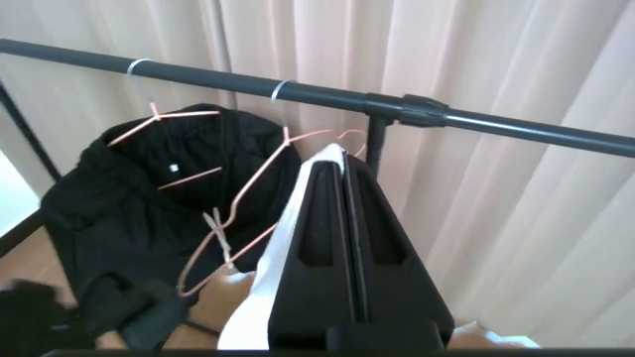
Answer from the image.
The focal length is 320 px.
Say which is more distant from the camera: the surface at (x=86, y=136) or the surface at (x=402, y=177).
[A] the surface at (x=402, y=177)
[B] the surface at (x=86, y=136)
B
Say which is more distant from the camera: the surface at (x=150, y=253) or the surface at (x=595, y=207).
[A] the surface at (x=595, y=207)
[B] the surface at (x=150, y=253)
A
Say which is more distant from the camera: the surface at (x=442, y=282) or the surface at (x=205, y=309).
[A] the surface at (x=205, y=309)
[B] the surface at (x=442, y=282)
A
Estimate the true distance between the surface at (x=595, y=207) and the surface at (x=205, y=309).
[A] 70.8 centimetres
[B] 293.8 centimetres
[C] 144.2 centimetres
C
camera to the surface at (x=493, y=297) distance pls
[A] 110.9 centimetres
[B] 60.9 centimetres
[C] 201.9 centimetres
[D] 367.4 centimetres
A
